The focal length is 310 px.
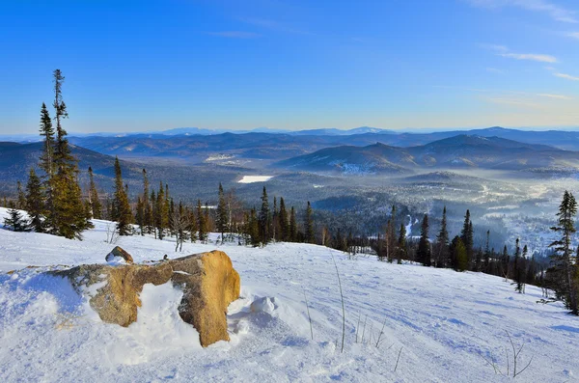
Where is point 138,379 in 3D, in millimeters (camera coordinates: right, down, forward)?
(-1859, 2316, 3797)

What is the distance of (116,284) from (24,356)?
1.39 metres

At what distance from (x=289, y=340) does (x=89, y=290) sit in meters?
3.44

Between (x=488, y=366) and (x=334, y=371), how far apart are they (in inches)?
117

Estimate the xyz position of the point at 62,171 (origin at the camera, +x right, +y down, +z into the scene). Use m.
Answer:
(-19.57, -1.75, 26.56)

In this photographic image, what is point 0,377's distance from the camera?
349 centimetres

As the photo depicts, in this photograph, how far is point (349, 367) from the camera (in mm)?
4785

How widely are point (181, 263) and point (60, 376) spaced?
254 cm

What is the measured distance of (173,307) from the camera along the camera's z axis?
5.29 m

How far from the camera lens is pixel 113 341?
4281mm

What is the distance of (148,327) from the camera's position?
15.9ft

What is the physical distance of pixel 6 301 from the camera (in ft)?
14.8

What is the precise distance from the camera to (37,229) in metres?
22.3

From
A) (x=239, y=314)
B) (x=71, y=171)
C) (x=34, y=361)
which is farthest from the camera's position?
(x=71, y=171)

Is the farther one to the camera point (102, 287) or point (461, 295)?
point (461, 295)

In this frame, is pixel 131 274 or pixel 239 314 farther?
pixel 239 314

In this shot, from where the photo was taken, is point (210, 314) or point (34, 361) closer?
point (34, 361)

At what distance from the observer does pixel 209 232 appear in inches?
2911

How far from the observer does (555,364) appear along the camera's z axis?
229 inches

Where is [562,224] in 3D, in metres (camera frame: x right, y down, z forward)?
(18.35, 2.21, 20.77)

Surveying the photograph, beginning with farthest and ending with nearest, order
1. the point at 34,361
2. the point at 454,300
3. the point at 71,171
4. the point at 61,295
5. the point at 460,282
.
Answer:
the point at 71,171
the point at 460,282
the point at 454,300
the point at 61,295
the point at 34,361

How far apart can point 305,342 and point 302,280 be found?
723 centimetres

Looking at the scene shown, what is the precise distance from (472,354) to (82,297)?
698 centimetres
